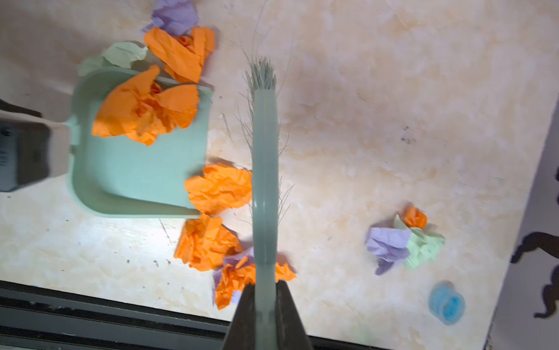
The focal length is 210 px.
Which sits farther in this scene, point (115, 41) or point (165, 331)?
point (165, 331)

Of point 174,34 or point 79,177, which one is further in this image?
point 174,34

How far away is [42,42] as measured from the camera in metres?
0.206

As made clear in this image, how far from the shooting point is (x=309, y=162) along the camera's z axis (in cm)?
29.2

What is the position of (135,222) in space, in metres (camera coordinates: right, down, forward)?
(-0.171, 0.052, 0.244)

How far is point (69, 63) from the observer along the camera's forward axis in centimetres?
21.4

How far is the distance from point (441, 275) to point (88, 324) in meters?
0.496

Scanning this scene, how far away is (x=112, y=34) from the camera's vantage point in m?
0.223

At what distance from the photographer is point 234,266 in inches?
10.28

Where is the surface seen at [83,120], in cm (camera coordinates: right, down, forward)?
(-19.7, -5.1, 20.1)

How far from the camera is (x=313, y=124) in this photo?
289 millimetres

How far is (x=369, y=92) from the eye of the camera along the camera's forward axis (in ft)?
1.004

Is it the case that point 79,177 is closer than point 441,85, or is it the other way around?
point 79,177

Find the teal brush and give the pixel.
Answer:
(264,155)

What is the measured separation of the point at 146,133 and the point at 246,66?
0.138m

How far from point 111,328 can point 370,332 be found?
35.3 cm

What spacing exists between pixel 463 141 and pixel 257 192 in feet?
1.334

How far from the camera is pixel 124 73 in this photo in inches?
7.90
